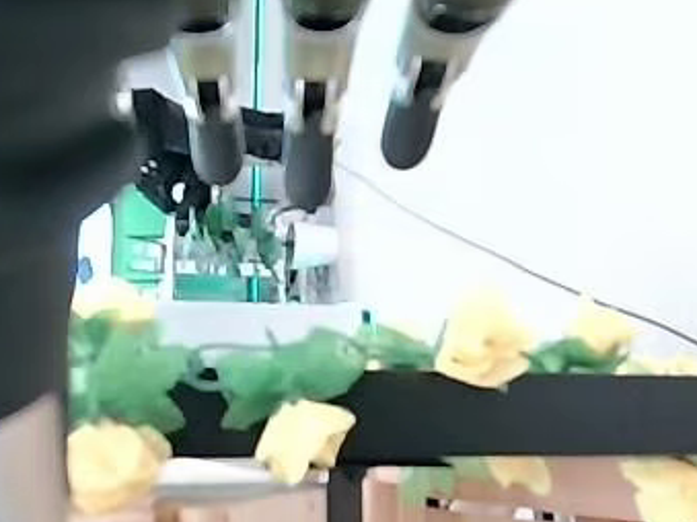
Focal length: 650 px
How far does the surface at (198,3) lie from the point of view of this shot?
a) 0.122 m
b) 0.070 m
a)
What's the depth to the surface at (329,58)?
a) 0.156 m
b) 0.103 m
a)
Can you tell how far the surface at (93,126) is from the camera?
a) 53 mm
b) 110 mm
a)
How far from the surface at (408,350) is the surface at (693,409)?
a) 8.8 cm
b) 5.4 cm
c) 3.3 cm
a)
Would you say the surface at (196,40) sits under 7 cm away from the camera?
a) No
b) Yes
a)
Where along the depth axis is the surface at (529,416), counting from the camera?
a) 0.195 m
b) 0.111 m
a)
